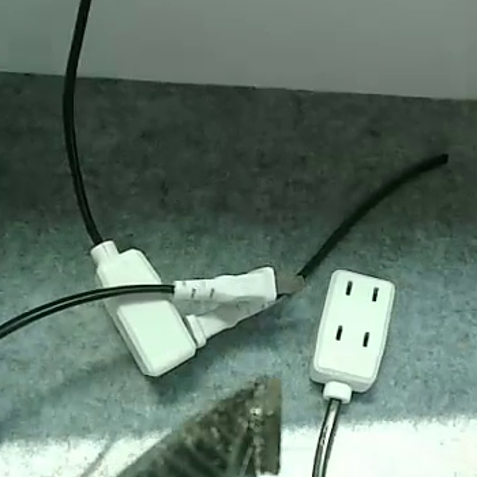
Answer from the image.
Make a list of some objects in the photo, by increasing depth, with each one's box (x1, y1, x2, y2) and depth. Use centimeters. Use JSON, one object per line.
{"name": "white electrical plug", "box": [91, 241, 196, 378], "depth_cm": 25.8}
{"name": "white electrical plug", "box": [174, 266, 278, 304], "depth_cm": 27.6}
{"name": "white electrical plug", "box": [185, 300, 273, 348], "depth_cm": 28.0}
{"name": "white electrical plug", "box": [312, 270, 395, 402], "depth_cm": 29.1}
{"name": "black cable", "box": [298, 154, 448, 279], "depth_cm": 35.7}

